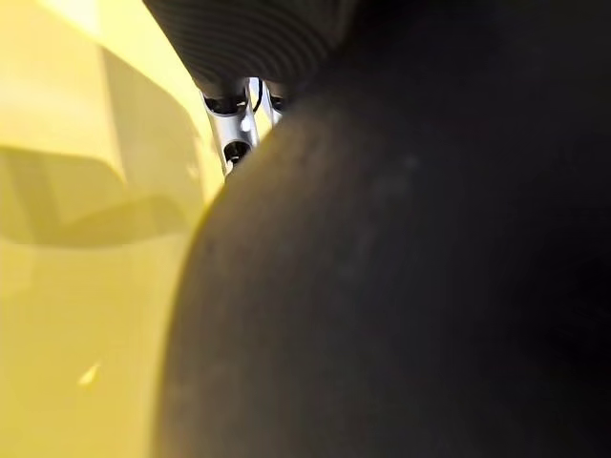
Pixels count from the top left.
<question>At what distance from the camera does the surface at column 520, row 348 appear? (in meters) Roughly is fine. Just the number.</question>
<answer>0.05</answer>
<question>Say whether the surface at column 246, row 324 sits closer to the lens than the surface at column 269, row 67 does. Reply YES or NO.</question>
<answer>YES</answer>
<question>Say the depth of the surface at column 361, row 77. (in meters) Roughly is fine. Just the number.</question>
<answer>0.07</answer>
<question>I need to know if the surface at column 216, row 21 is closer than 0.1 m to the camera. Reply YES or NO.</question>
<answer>YES</answer>
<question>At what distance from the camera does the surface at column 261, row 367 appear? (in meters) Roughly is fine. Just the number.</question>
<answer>0.05</answer>
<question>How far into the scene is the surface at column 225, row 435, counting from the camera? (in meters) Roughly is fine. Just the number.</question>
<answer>0.05</answer>
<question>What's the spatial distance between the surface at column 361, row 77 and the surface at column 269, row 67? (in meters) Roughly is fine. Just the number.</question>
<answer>0.04</answer>
